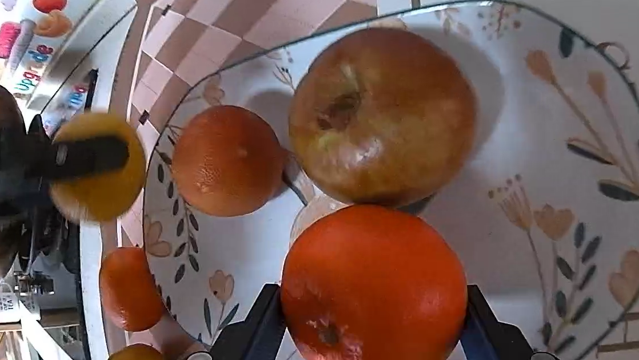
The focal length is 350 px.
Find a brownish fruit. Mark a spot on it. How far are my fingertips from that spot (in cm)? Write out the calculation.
Where the fingertips would meet: at (373, 297), depth ≈ 12.9 cm
Brownish fruit: at (383, 112), depth ≈ 10.2 cm
Forward = object depth - fingertip depth = 10.2 - 12.9 = -2.7 cm
Right of the fingertips ≈ 0.3 cm
Down from the fingertips ≈ -6.2 cm
Distance = √(forward² + right² + down²) = √((-2.7)² + 0.3² + (-6.2)²) = 6.8 cm
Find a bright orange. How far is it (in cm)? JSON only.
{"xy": [373, 288], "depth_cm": 8.8}
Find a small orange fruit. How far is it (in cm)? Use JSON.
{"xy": [227, 159], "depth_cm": 13.6}
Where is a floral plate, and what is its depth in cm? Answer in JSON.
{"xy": [551, 221], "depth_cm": 12.7}
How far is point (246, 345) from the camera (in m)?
0.076
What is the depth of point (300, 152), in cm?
11.8
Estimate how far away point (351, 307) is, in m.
0.088
